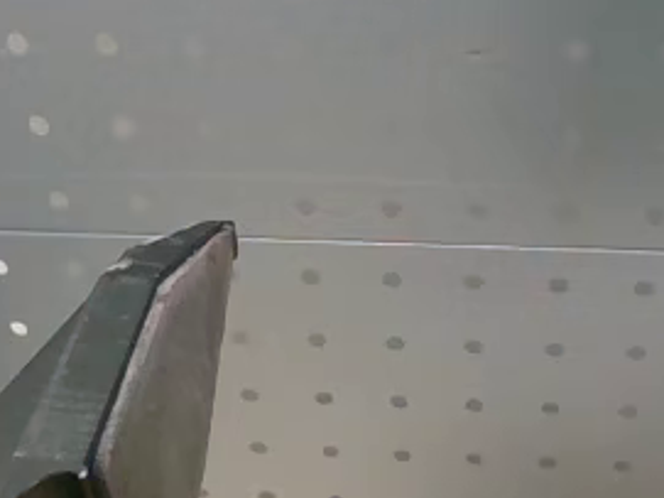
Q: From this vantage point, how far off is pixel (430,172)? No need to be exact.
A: about 10 in
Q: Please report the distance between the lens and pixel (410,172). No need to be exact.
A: about 10 in
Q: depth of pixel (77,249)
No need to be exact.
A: about 11 in
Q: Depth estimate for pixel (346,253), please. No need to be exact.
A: about 11 in
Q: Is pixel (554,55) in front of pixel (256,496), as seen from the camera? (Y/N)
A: Y
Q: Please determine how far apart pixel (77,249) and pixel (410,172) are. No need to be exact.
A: about 4 in
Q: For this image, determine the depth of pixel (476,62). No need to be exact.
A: about 9 in
